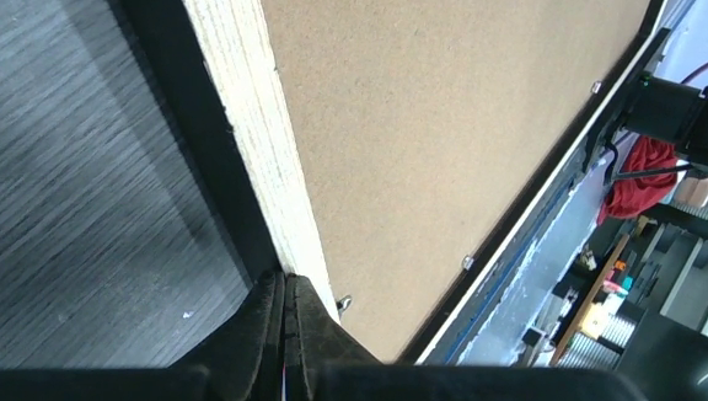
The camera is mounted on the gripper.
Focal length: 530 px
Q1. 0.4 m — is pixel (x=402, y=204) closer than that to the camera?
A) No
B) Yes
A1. B

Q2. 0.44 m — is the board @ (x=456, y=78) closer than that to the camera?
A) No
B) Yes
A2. B

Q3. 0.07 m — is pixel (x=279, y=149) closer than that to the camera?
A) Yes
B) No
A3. B

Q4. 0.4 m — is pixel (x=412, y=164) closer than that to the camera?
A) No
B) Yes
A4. B

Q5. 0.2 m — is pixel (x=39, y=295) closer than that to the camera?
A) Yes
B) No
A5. A

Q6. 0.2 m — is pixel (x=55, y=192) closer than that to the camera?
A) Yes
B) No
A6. A

